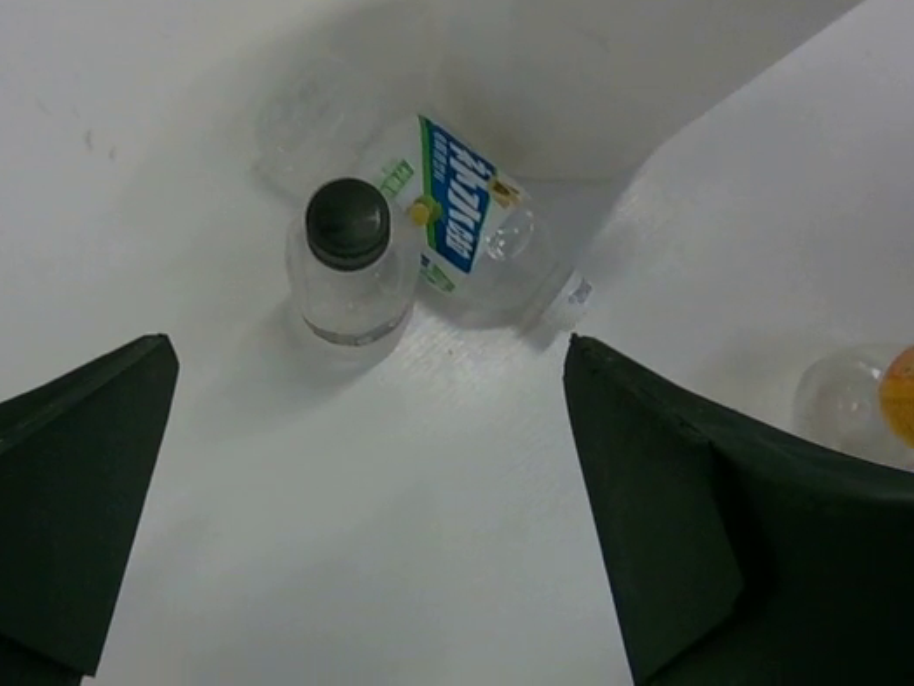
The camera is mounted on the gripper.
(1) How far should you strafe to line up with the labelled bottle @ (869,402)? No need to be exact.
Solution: 256 millimeters right
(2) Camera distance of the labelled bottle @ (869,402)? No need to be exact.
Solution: about 354 millimeters
